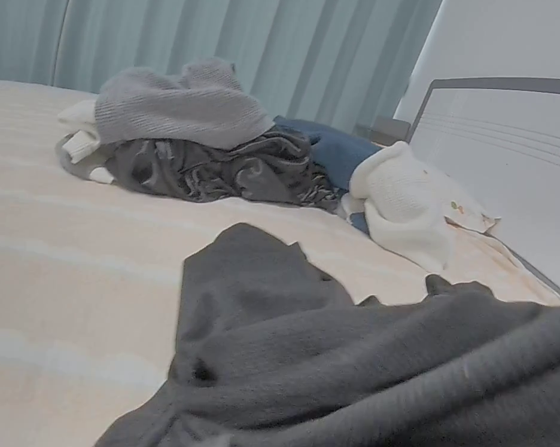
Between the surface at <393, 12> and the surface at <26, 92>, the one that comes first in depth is the surface at <26, 92>.
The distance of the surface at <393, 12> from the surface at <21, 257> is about 1.76 m.
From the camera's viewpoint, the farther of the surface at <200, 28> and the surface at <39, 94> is the surface at <200, 28>.
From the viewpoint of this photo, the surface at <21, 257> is 0.15 m away.
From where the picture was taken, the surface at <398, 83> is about 1.51 m away.
